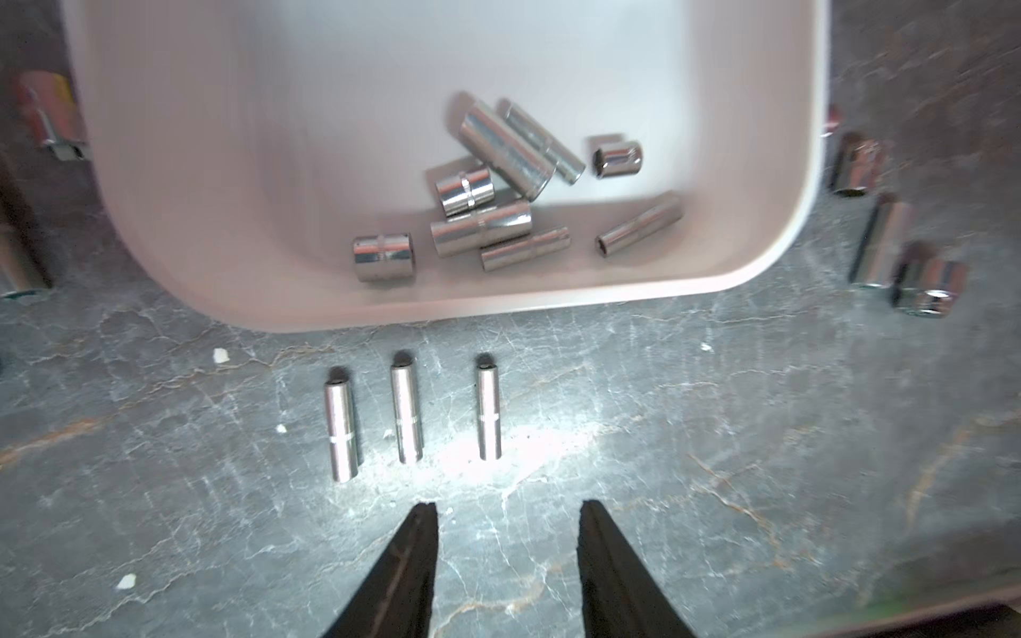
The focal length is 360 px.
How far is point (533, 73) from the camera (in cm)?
17.7
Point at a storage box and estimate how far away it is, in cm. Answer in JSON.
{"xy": [193, 166], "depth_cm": 12.7}
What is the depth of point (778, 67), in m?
0.15
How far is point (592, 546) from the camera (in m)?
0.08
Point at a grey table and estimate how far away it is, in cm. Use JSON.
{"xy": [719, 441], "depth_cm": 21.9}
